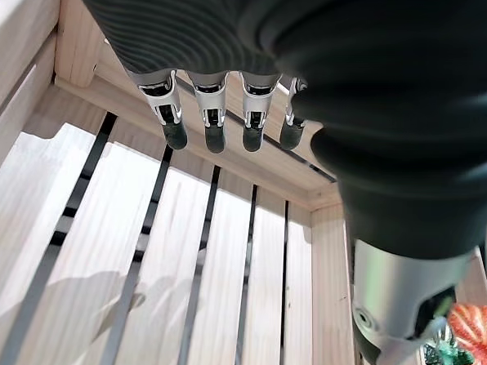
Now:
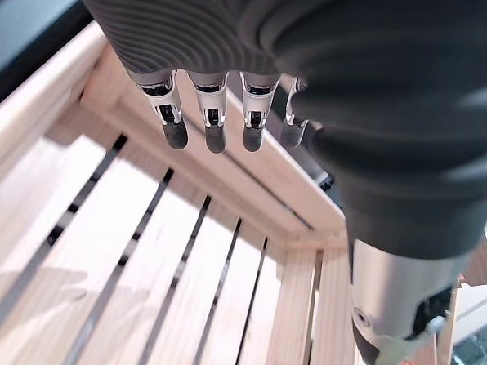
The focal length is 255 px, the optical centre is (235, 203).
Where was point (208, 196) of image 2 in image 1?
[216, 166]
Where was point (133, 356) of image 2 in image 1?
[174, 346]
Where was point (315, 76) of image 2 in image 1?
on the gripper
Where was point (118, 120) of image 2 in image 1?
[101, 98]
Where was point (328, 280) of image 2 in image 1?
hidden
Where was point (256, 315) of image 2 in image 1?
[292, 282]
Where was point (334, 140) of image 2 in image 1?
on the gripper
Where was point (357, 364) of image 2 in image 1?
hidden
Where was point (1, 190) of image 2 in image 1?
out of view
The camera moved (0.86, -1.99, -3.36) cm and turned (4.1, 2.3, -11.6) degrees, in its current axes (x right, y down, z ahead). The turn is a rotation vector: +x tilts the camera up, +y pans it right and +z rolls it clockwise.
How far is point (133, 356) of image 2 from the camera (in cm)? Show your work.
Match in image 1: (174, 346)
Lens distortion: small
Without the rotation = (174, 346) rotated by (-4.1, -2.3, 11.6) degrees = (129, 356)
Disparity in x = 129 - 133 = -4 px, too small to triangulate
Depth by eye: about 30.4 cm
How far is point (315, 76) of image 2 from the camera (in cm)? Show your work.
Match in image 1: it moves with the camera, so can't triangulate
Depth by eye: about 5.7 cm
